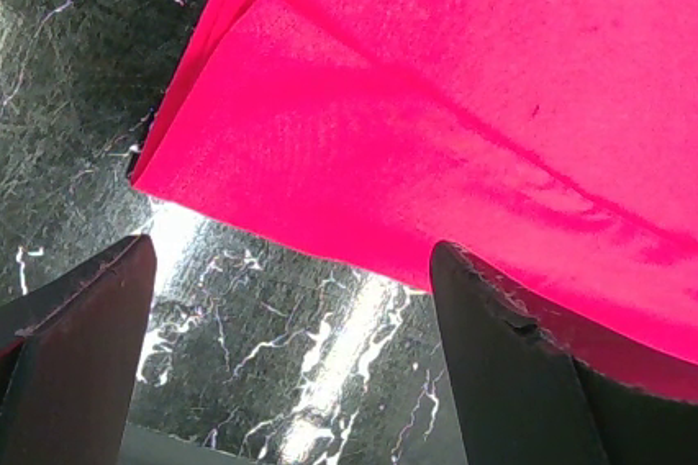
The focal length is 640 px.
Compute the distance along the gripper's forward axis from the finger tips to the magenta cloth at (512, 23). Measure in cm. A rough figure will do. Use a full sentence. To be level with the magenta cloth, the gripper must still advance 20 cm.
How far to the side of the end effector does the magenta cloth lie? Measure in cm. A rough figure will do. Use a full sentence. Measured sideways from the fingers, the position of the magenta cloth is 11 cm right.
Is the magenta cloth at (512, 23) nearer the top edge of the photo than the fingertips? Yes.
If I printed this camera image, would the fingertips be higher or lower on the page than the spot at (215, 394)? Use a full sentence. In the camera image, the fingertips appear higher than the spot at (215, 394).
